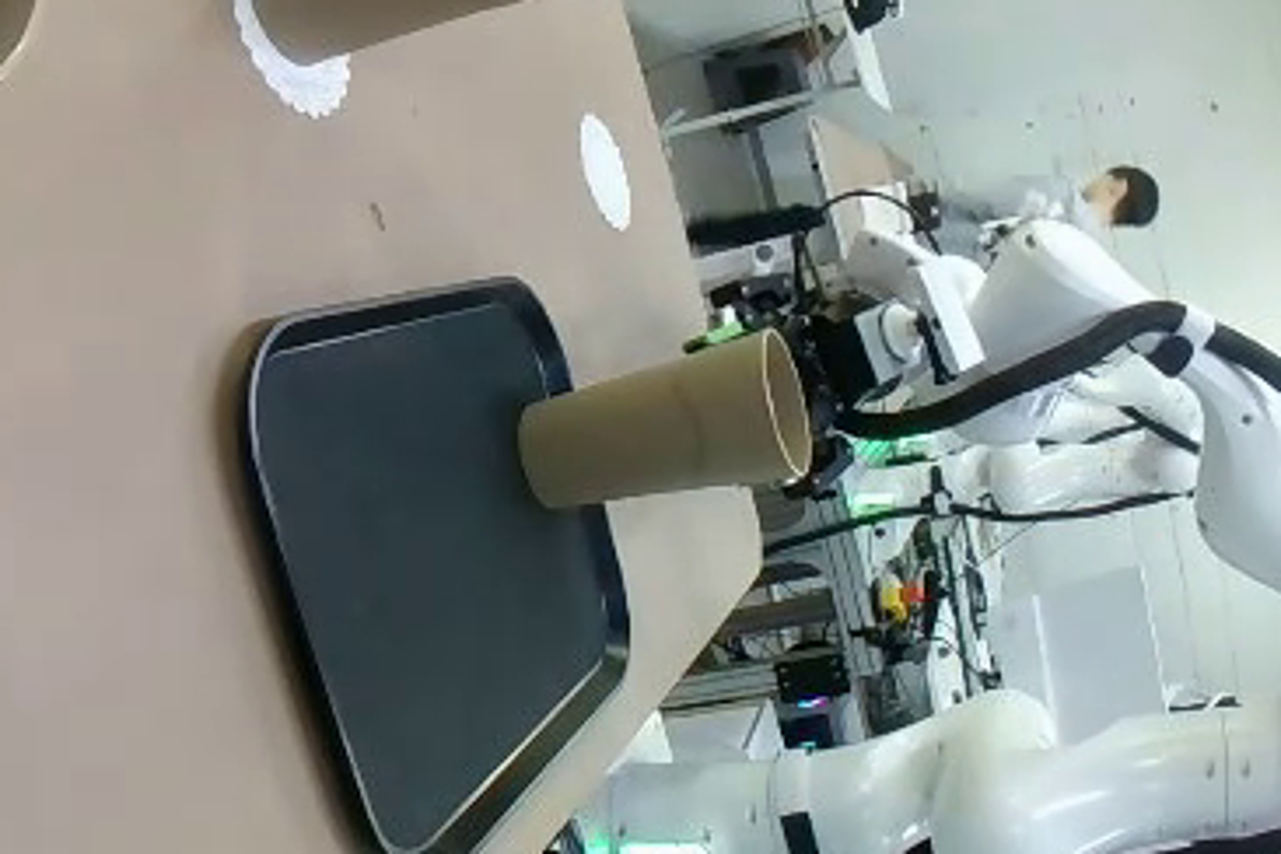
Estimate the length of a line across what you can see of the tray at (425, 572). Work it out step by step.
Real size ~ 26.1 cm
Edge pixels: (374, 307), (510, 810)
Size in the image = sqrt((510 - 374)**2 + (810 - 307)**2) = 521 px
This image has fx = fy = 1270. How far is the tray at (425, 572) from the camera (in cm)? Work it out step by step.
Depth = focal length * real size / size in the image = 1270 * 26.1 / 521 = 63.6 cm
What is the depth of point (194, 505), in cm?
46.8
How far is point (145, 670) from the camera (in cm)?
42.6
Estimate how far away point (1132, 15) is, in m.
4.63
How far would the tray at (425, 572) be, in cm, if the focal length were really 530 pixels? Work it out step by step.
Depth = focal length * real size / size in the image = 530 * 26.1 / 521 = 26.6 cm
